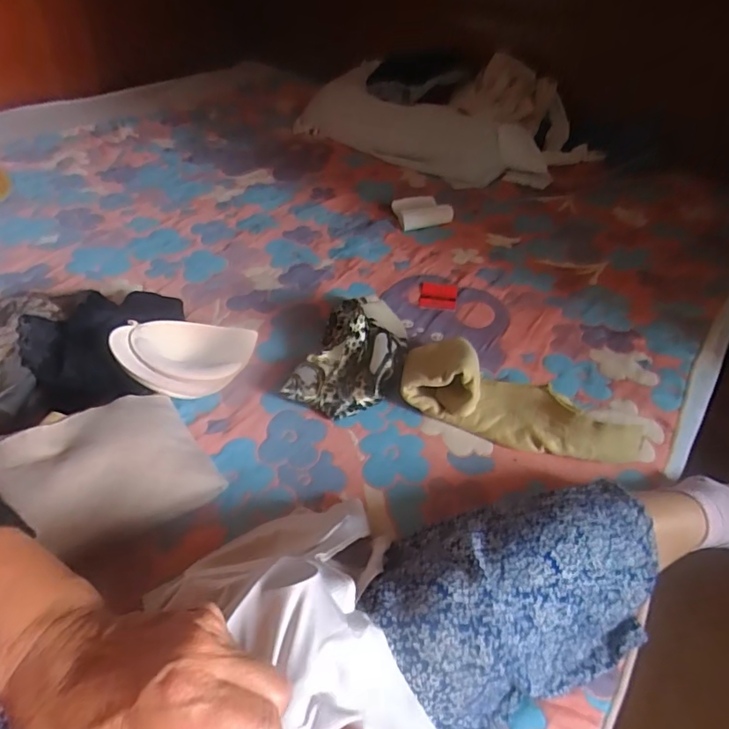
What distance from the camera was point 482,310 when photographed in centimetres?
81.7

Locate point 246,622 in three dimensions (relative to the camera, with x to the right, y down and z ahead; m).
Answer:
(-0.069, 0.151, 0.293)

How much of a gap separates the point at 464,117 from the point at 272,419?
0.95 meters

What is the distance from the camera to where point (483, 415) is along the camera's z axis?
0.62m

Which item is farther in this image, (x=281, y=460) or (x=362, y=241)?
(x=362, y=241)

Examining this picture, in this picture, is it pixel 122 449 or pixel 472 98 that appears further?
pixel 472 98

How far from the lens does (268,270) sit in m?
0.89

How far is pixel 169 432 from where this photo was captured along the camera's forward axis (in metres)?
0.54

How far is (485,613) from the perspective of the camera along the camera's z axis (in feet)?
1.18

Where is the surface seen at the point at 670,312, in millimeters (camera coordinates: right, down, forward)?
(493, -84, 809)

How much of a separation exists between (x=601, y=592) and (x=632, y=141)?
3.574 feet

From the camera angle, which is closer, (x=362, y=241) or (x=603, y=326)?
(x=603, y=326)

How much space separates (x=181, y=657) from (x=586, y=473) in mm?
493

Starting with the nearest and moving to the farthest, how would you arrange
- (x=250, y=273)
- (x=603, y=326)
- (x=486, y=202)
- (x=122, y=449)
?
1. (x=122, y=449)
2. (x=603, y=326)
3. (x=250, y=273)
4. (x=486, y=202)

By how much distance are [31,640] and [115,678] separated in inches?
1.99

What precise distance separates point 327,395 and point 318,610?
34.6cm

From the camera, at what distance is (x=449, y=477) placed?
57.0 cm

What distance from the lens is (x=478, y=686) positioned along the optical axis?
34.0 centimetres

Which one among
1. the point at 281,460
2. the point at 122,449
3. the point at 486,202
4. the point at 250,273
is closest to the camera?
the point at 122,449

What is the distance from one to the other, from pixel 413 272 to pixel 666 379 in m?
0.43

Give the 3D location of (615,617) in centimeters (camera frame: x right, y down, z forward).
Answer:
(22.0, 22.2, 44.0)

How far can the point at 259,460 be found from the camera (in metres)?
0.58

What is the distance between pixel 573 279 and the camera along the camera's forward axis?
893mm
